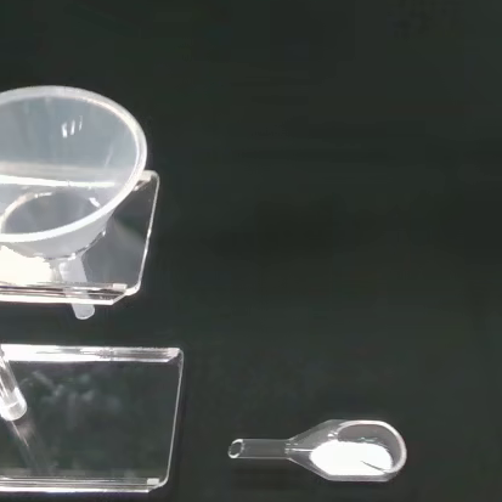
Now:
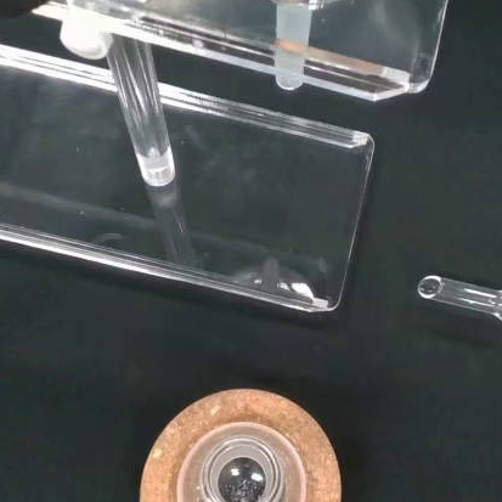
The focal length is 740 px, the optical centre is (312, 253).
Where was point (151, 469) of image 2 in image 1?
out of view
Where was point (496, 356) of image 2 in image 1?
[298, 492]
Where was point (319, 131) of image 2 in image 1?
[140, 354]
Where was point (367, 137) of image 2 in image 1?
[178, 351]
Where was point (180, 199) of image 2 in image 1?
[34, 428]
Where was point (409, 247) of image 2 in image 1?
[220, 424]
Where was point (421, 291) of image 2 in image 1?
[230, 453]
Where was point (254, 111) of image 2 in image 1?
[87, 350]
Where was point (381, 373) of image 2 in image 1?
out of view
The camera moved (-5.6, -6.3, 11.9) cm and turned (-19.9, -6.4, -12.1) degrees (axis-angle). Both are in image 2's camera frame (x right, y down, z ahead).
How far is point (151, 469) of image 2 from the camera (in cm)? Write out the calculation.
In image 1: out of view, so can't triangulate
Depth by eye: about 29.3 cm
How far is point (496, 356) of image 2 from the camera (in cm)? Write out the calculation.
In image 1: (298, 492)
Lens distortion: small
With the camera's turn undone = (298, 492) rotated by (19.9, 6.4, 12.1) degrees = (359, 230)
Disparity in x = 359 - 496 = -137 px
Pixels from centre = 359 - 312 = 47 px
Depth = (focal length * move right - pixels from centre * move ahead) / disparity = (740 * (-5.6) - 47 * 11.9) / (-137) = (-4144 - 559.3) / (-137) = -4703.3 / (-137) = 34.3 cm
